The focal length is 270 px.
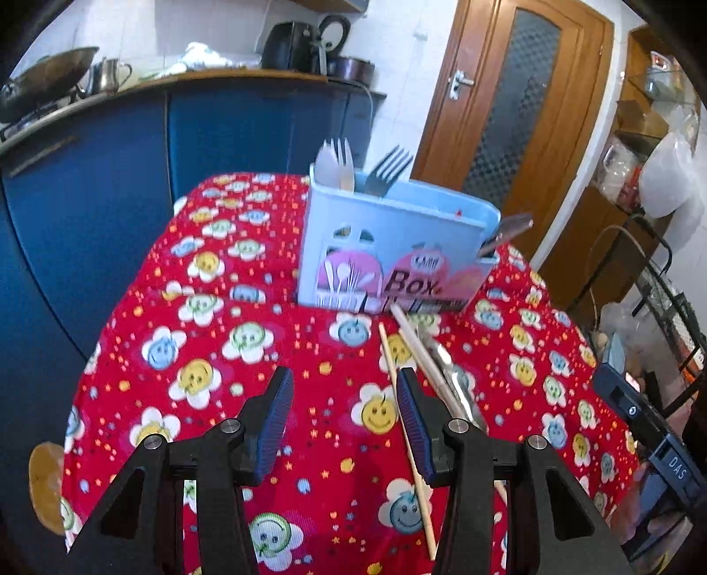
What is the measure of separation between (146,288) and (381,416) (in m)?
0.250

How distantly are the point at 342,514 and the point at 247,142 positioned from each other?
2.703ft

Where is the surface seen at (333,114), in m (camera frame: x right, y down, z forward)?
(-0.058, -0.777, 0.932)

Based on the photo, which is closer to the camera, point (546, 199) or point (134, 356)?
point (134, 356)

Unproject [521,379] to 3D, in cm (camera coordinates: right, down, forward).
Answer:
(16.9, 7.5, 22.0)

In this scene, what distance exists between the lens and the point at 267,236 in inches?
12.20

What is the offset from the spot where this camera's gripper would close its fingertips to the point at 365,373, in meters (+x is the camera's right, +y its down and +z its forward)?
(0.014, 0.019, 0.072)

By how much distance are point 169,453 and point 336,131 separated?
4.098ft

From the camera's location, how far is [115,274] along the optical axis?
444mm

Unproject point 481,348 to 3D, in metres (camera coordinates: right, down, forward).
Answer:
(0.130, 0.044, 0.239)

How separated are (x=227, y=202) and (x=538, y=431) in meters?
0.467

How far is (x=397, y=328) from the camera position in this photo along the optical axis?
24.2cm

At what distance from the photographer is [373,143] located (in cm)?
139.8

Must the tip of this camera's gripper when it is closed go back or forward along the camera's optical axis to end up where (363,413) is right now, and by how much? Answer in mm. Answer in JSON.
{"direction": "forward", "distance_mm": 51}

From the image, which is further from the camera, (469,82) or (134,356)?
(469,82)

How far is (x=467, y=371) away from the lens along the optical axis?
8.62 inches

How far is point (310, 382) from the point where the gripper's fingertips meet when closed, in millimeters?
69

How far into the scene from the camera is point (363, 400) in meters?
0.187

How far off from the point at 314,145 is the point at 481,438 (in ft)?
3.667

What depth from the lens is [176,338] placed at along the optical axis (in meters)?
0.190

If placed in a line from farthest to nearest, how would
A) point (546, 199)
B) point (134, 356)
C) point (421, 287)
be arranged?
point (546, 199)
point (421, 287)
point (134, 356)

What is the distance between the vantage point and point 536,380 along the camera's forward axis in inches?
8.69

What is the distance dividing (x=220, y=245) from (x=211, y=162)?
45.4cm

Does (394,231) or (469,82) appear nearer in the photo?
(394,231)

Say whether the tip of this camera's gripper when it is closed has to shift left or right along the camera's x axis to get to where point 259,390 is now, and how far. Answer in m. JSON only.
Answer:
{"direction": "left", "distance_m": 0.061}

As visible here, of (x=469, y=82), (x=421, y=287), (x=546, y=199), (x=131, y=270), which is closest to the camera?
(x=421, y=287)

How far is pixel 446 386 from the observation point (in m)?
0.196
